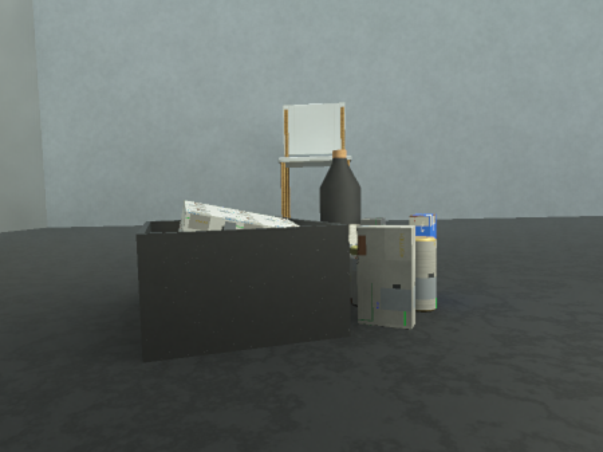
Comparing the box @ (x=386, y=275) and the spot at (x=184, y=263), the more distant object is the box @ (x=386, y=275).
A straight line from the spot at (x=157, y=297) to the can @ (x=425, y=274) would be eighteen inches long.
From the camera's viewpoint, the farther of the spot at (x=157, y=297) and the can @ (x=425, y=274) is the can @ (x=425, y=274).
Of the spot at (x=212, y=278) and the spot at (x=420, y=266), the one farther from the camera is the spot at (x=420, y=266).
Seen from the camera, the spot at (x=330, y=329) lies at a depth of twenty-five inches.
The estimated depth of the spot at (x=331, y=286) from the camera is twenty-four inches.
The camera depth at the spot at (x=430, y=297) is thirty inches.
